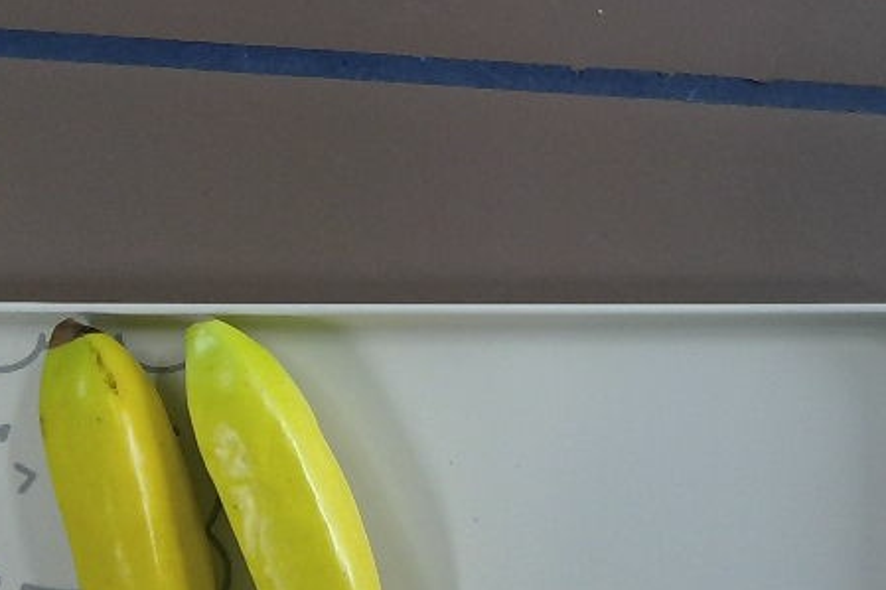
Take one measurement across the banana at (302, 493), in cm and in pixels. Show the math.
True size ≈ 3.7 cm
Opposite edges: (229, 520), (344, 479)
Apparent size = √((344 − 229)² + (520 − 479)²) = 122 px
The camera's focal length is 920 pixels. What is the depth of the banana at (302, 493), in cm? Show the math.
Distance from the camera = focal length × true size / apparent size = 920 × 3.7 / 122 = 27.9 cm
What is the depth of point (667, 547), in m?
0.318
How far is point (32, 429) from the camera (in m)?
0.312
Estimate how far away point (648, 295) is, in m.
0.321
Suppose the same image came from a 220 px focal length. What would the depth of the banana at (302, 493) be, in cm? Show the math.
Distance from the camera = focal length × true size / apparent size = 220 × 3.7 / 122 = 6.7 cm
